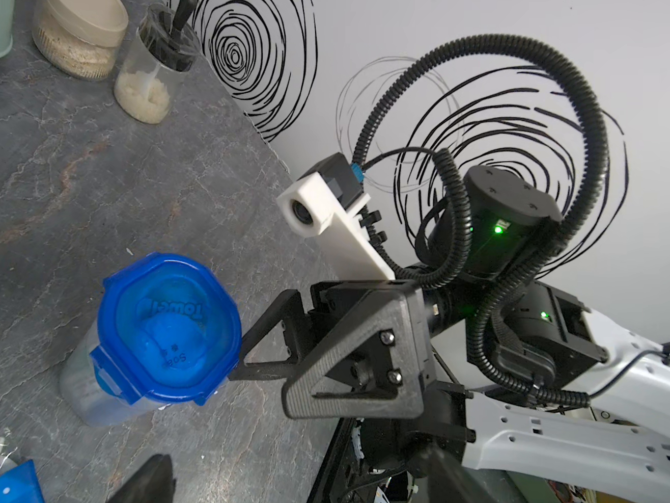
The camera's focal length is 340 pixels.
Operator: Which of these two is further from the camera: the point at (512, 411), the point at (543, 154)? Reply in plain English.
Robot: The farther one is the point at (543, 154).
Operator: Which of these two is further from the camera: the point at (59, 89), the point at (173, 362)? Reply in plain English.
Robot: The farther one is the point at (59, 89).
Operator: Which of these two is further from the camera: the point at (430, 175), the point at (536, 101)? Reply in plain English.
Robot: The farther one is the point at (430, 175).
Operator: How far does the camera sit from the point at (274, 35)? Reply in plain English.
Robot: Approximately 588 millimetres.
